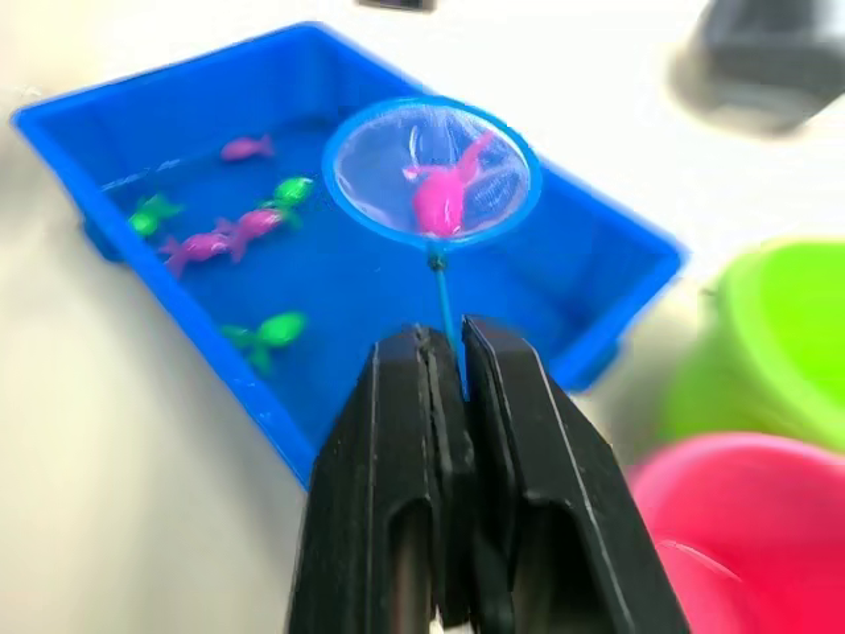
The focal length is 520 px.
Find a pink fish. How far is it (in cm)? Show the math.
Pixel: (242, 148)
Endpoints: (220, 151), (271, 145)
Span in the image = sqrt((271 - 220)^2 + (151 - 145)^2) = 51 px
True span ≈ 3.5 cm
Distance from the camera = focal length * true span / span in the image = 520 * 3.5 / 51 = 35.7 cm
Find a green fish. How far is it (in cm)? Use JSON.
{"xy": [283, 329], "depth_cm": 26.0}
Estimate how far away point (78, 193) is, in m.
0.25
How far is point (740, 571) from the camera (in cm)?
20.8
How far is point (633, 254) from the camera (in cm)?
24.8
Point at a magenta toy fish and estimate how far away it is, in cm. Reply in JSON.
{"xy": [201, 247], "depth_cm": 29.1}
